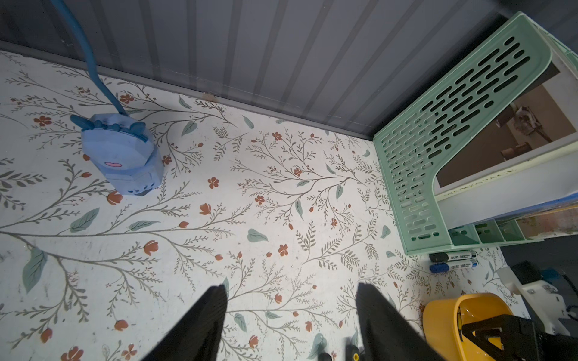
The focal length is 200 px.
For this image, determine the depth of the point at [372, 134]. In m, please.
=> The camera is 0.511 m from the point at [372, 134].
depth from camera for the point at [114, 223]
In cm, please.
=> Its depth is about 23.6 cm.
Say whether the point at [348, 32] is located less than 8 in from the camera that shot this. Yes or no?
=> no
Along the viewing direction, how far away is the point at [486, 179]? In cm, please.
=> 29.2 cm or so.
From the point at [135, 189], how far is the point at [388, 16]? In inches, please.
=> Looks like 15.5 in.
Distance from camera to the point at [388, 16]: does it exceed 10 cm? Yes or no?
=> yes
